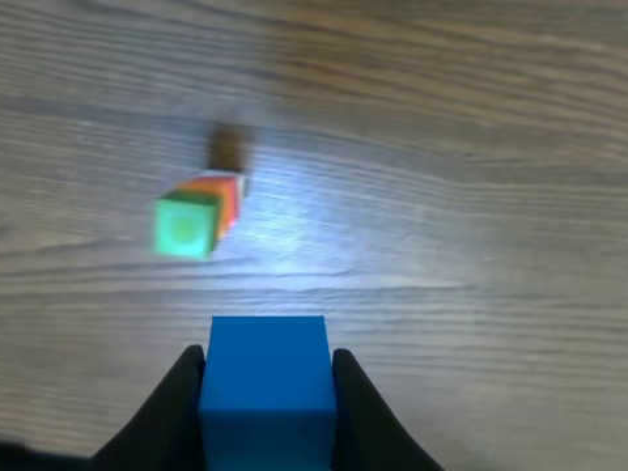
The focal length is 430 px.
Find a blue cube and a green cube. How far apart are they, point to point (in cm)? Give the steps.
Blue cube: pixel (268, 403), depth ≈ 7.7 cm
Green cube: pixel (187, 208), depth ≈ 19.5 cm
Offset across the image ≈ 5.8 cm
Depth offset = 19.5 - 7.7 = 11.8 cm
Distance = √(offset across the image² + depth offset²) = √(5.8² + 11.8²) = 13.1 cm
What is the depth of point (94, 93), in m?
0.28
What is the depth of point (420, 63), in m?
0.26
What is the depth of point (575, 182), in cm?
27.7
